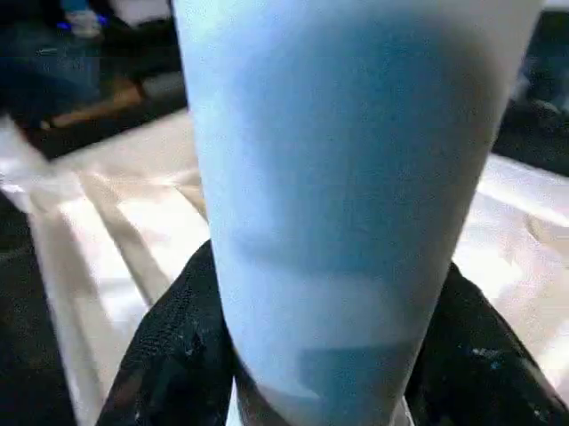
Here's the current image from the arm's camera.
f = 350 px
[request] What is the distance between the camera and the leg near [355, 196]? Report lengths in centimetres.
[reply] about 4.5 centimetres
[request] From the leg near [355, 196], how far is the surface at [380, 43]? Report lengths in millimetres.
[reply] about 18 millimetres
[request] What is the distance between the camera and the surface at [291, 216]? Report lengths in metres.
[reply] about 0.048 metres
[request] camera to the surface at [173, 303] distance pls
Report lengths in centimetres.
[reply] about 6.8 centimetres
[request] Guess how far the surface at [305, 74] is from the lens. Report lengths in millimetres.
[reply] about 38 millimetres
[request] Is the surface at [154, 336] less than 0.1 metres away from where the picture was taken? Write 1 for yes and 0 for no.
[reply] 1
